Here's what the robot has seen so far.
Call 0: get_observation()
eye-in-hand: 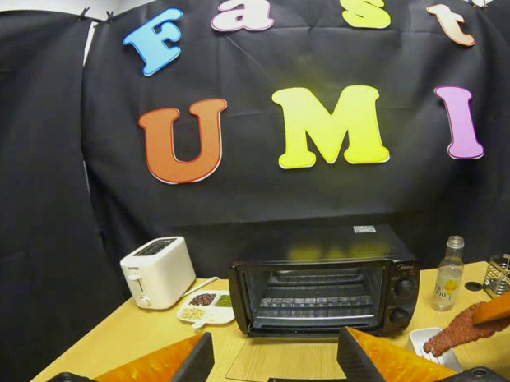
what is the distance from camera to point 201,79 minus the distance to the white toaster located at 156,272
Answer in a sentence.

Point 201,79 sits 236mm further back.

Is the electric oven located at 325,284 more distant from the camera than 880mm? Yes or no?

no

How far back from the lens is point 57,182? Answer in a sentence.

Point 57,182 sits about 668mm away.

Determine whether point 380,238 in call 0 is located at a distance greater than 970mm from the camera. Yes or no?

no

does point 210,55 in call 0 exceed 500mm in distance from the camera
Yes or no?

yes

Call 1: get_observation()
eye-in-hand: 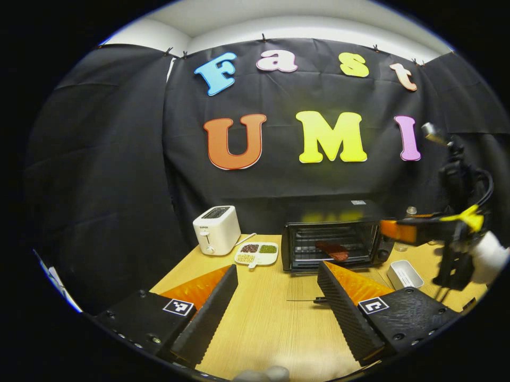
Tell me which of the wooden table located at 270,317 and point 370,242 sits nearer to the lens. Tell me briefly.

Looks like the wooden table located at 270,317.

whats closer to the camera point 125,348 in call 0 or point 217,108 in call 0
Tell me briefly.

Should be point 125,348 in call 0.

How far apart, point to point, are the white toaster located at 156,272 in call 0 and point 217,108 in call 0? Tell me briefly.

Looks like 560mm.

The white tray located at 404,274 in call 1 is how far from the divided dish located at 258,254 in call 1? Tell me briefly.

Approximately 485mm.

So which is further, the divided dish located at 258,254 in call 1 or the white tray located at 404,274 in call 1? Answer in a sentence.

The divided dish is farther.

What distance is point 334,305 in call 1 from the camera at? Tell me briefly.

Roughly 82mm from the viewpoint.

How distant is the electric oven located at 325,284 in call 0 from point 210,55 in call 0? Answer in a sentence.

I get 864mm.

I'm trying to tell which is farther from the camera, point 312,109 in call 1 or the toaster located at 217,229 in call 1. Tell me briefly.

Point 312,109 in call 1, by depth.

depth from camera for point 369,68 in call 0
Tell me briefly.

Roughly 687mm.

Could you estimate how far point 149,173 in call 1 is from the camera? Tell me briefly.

Roughly 679mm.

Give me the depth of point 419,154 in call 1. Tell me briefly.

About 550mm.

